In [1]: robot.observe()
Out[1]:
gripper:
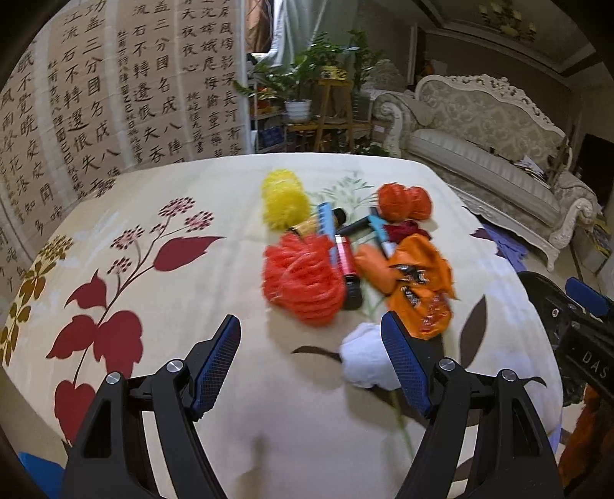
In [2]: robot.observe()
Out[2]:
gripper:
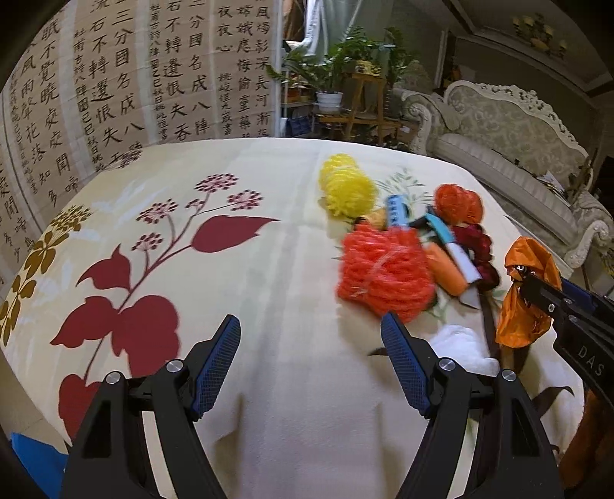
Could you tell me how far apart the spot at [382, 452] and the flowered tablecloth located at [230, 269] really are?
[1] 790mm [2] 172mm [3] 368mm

2

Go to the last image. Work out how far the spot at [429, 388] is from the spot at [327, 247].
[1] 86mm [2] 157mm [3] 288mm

2

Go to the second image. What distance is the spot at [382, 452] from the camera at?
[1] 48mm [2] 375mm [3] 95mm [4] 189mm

3

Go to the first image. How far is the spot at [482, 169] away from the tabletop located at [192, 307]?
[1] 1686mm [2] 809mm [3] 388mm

1

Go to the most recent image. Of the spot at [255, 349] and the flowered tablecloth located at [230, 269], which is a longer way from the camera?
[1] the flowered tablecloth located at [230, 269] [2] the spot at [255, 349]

1

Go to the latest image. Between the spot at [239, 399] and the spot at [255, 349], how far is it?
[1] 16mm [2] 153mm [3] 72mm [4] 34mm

4

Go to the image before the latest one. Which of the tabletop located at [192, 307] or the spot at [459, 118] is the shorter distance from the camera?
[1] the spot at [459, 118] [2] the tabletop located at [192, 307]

2

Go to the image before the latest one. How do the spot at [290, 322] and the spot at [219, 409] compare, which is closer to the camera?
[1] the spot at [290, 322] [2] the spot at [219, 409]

2

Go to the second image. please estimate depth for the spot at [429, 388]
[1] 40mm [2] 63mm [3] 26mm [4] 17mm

2

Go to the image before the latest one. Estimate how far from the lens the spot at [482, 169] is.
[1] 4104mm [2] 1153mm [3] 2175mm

2

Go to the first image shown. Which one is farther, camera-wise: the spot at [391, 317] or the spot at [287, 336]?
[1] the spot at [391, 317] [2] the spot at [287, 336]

2

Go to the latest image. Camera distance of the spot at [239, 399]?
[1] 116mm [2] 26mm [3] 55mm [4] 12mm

1

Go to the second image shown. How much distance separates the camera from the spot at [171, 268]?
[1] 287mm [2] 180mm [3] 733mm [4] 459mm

2

